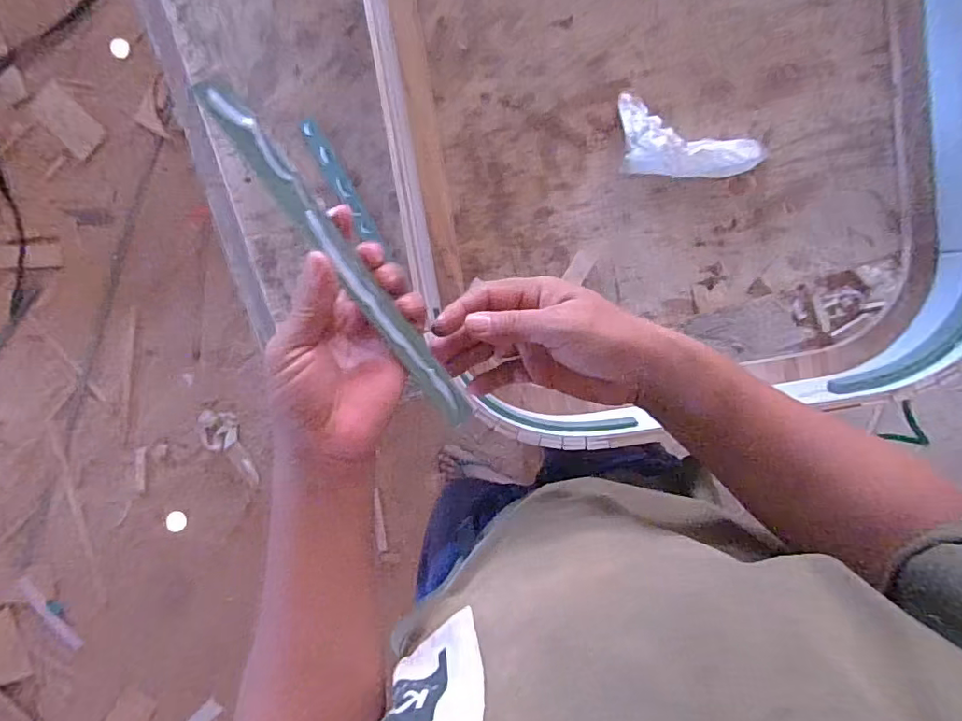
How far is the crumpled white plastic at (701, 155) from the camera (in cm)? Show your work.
Opposite edges: (617, 104), (764, 159)
Actual size ~ 15.6 cm
Size in the image = sqrt((764 - 617)**2 + (159 - 104)**2) = 157 px
Focal length ~ 540 px
Distance from the camera = focal length * actual size / size in the image = 540 * 15.6 / 157 = 53.7 cm
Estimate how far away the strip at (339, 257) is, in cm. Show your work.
Opposite edges: (204, 81), (467, 420)
Actual size ~ 26.6 cm
Size in the image = sqrt((467 - 204)**2 + (420 - 81)**2) = 429 px
Distance from the camera = focal length * actual size / size in the image = 540 * 26.6 / 429 = 33.5 cm
